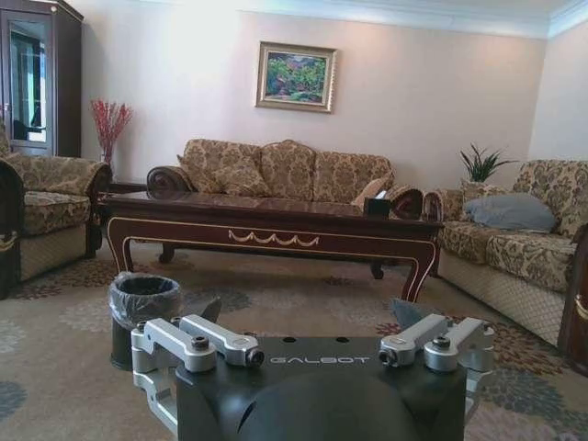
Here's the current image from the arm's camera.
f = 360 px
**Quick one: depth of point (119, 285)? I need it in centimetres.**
125.0 cm.

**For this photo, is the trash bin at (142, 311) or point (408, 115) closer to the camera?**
The trash bin at (142, 311).

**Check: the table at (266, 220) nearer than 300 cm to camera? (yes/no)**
Yes.

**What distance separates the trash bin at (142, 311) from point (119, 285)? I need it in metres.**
0.166 m.

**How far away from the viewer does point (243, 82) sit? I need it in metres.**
3.710 m.

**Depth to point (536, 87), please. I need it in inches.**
148.8 in.

